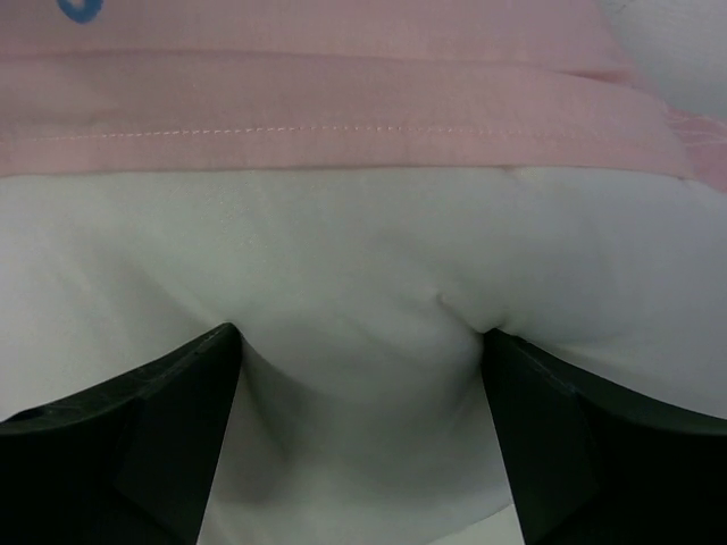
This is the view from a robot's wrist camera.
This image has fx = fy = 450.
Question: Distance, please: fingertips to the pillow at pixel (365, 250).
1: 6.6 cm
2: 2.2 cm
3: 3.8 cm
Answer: 3: 3.8 cm

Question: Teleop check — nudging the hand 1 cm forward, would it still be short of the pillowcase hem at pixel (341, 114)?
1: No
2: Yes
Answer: 2: Yes

